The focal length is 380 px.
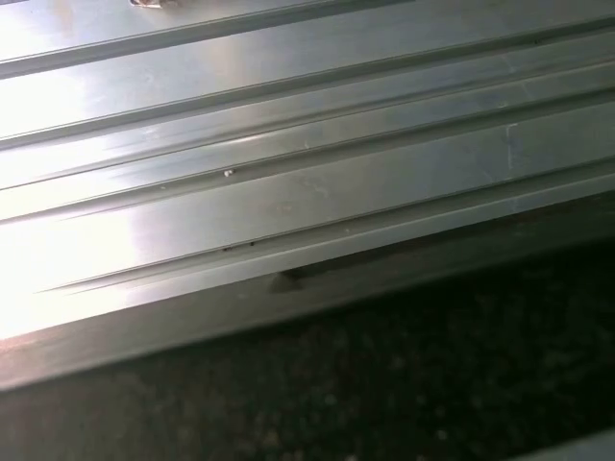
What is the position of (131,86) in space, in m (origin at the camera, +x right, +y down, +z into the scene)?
(-0.094, -0.079, 0.200)

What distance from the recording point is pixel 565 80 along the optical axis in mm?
217

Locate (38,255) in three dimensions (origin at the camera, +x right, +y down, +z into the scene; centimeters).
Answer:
(-14.2, 1.1, 19.9)

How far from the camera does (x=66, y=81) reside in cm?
19.8

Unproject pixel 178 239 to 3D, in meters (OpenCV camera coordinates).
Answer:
(-0.070, 0.002, 0.205)

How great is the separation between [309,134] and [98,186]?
0.379 feet

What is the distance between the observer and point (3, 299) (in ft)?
0.657

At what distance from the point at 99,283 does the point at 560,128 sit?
0.276 metres

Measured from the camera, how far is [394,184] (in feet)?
0.701

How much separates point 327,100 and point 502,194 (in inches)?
4.50

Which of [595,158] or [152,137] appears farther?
[595,158]

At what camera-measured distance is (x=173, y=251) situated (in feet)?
0.672

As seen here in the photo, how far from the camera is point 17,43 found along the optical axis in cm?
19.7

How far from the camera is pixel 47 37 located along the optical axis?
19.8 centimetres

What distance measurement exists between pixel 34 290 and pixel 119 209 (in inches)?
2.50

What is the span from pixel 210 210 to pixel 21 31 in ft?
0.445

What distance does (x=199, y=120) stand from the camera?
0.203 meters

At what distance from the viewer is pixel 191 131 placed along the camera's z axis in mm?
202

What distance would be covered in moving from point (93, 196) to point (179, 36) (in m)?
0.097

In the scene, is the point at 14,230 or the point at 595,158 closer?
the point at 14,230
